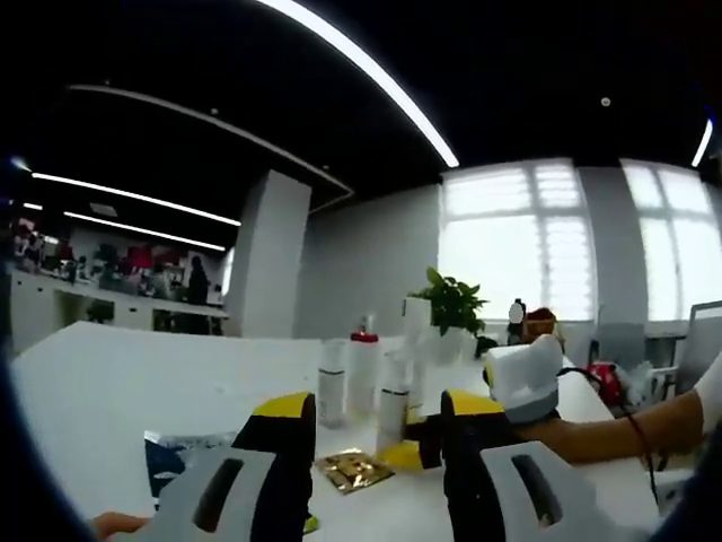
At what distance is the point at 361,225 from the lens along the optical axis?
11.255 ft

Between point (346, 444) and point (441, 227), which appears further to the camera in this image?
point (441, 227)

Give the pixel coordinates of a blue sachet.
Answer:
(175,452)

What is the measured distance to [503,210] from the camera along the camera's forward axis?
2.257 meters

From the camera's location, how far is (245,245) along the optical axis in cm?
279.2

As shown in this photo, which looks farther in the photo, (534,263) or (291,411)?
(534,263)

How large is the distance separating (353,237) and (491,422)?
3.485 meters

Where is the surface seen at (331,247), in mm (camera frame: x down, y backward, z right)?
(-561, -3722, -641)

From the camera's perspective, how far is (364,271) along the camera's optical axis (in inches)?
127.36

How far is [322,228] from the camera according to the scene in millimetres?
3963

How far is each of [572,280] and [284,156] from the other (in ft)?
11.226

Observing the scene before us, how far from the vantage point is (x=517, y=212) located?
2.160m

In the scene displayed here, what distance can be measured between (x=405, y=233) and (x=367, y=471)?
2.921m

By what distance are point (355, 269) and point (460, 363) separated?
2.630 m

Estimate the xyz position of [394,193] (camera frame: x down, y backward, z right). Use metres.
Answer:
(-1.249, -3.163, 0.315)

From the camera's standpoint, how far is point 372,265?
317.3cm

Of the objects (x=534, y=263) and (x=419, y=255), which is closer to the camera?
(x=534, y=263)

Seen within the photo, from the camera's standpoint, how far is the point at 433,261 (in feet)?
8.778

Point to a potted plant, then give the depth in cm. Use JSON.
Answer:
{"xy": [451, 302], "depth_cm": 95.2}
